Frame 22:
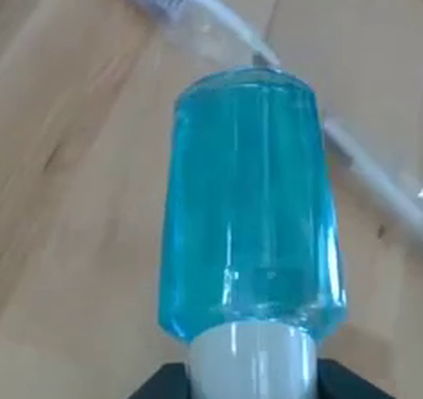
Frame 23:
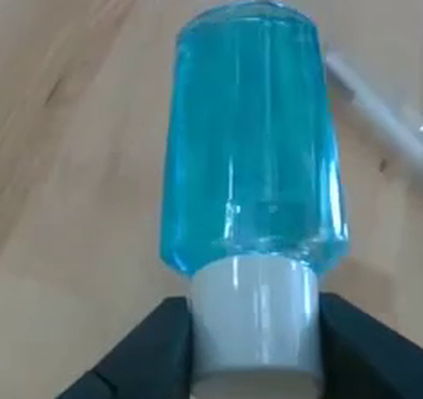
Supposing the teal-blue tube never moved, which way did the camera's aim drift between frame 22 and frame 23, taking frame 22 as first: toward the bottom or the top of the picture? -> The bottom.
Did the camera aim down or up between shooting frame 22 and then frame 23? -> Down.
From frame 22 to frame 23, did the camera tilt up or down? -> Down.
